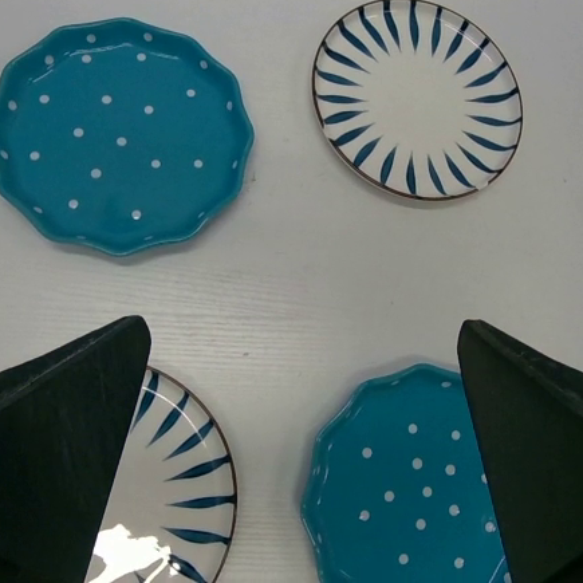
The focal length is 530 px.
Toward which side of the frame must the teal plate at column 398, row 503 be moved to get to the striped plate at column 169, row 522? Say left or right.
Left
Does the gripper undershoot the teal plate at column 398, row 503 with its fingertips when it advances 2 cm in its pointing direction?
Yes
